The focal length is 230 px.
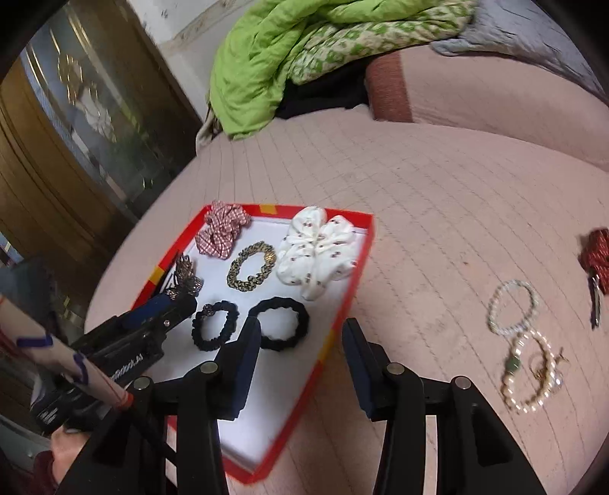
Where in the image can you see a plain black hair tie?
[279,321]

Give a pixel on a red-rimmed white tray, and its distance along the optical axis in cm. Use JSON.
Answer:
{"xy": [357, 274], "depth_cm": 20.5}

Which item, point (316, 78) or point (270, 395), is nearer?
point (270, 395)

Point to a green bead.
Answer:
(512, 364)

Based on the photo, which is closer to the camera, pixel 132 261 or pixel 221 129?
pixel 132 261

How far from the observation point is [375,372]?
0.073 m

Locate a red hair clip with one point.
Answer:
(595, 259)

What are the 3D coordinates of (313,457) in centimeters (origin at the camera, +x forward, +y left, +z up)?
(13.4, -1.0, -15.0)

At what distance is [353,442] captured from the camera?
0.441 feet

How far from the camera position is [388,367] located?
0.074 metres

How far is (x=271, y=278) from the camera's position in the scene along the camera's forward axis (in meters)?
0.246

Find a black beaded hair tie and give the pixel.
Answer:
[215, 323]

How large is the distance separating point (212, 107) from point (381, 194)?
24.61 inches

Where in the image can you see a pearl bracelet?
[512,306]

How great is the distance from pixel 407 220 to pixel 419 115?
1.126 feet

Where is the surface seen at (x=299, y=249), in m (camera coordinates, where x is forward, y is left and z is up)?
(0.222, 0.001, 0.013)

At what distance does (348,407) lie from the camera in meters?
0.154

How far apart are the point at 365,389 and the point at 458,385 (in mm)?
34

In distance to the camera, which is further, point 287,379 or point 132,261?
point 132,261

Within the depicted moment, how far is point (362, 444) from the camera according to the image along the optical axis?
0.430 feet

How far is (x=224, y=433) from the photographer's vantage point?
15.9 cm

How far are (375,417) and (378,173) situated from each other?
0.321m

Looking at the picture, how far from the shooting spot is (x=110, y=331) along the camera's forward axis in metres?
0.153
